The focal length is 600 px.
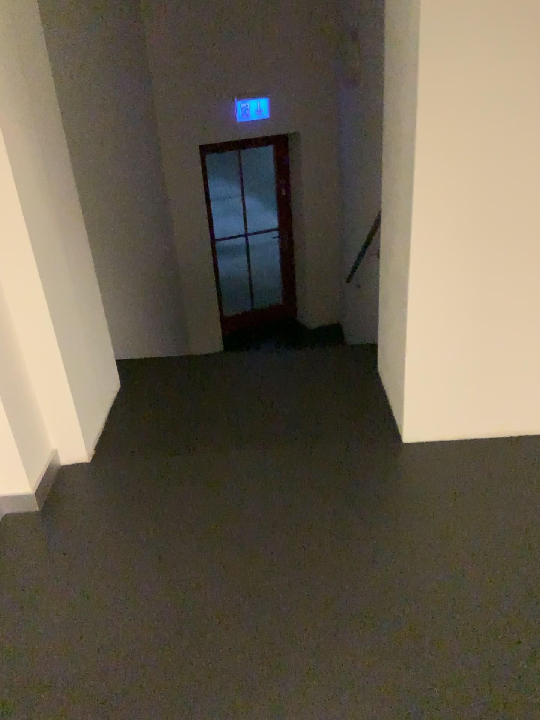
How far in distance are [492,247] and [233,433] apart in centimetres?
121

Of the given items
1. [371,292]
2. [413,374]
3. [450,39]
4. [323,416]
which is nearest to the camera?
[450,39]

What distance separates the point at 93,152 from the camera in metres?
3.33

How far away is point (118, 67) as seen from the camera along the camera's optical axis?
3951 millimetres

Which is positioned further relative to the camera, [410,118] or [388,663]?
[410,118]

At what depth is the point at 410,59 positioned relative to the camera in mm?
1689

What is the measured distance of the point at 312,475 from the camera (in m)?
2.19

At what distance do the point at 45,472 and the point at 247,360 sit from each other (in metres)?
1.15

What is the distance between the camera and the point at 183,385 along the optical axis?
9.41 ft

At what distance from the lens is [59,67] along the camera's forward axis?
7.90ft

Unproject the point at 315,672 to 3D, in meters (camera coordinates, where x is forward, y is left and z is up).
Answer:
(1.50, -0.12, -0.80)

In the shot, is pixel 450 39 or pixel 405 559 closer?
pixel 450 39

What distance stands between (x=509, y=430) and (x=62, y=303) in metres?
1.72

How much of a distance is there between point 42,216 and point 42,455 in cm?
84

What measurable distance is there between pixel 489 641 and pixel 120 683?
0.95 m

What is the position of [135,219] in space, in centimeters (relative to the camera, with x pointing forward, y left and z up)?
(416, 93, 92)

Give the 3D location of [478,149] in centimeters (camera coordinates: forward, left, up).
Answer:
(180, -63, 61)

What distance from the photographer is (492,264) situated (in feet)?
6.46

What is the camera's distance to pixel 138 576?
1820 mm

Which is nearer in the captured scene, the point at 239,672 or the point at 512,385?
the point at 239,672

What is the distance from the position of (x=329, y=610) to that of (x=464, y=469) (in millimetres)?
777

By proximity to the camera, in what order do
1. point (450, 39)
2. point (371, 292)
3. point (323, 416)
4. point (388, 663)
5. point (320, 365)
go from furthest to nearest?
point (371, 292) > point (320, 365) > point (323, 416) > point (450, 39) > point (388, 663)

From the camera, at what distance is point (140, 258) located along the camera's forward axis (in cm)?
432
